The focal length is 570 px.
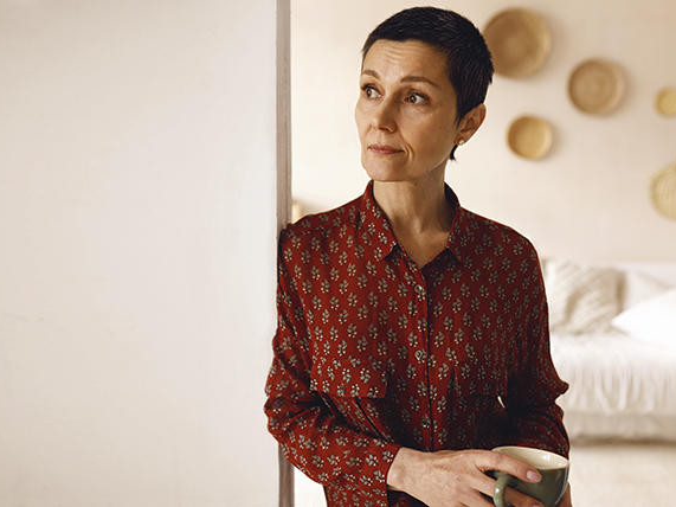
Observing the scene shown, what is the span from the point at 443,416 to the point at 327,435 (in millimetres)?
183

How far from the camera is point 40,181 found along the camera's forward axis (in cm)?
79

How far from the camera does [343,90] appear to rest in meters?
3.85

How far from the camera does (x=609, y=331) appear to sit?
3.35 metres

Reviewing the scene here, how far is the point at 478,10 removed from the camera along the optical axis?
3735 millimetres

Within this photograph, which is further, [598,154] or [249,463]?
[598,154]

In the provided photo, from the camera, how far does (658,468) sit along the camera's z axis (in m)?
2.62

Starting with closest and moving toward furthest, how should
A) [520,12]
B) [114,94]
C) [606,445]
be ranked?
1. [114,94]
2. [606,445]
3. [520,12]

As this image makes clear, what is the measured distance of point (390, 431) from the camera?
863 mm

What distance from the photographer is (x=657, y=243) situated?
150 inches

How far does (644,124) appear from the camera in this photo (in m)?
3.74

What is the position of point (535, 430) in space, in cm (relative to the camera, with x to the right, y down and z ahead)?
(33, 30, 95)

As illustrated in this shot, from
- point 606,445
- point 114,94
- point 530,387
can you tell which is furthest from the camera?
point 606,445

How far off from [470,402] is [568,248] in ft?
10.7

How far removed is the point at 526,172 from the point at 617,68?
0.88m

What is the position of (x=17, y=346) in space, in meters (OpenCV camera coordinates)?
(-0.45, 0.13, 0.81)

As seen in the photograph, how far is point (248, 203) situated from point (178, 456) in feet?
1.25

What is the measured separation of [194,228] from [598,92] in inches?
143

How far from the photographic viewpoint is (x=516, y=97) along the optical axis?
12.4ft

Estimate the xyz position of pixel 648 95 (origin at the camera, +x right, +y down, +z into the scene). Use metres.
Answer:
(2.04, -1.04, 3.73)

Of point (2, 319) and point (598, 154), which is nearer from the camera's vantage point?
point (2, 319)

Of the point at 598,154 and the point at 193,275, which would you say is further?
the point at 598,154

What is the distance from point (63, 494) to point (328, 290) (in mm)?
478
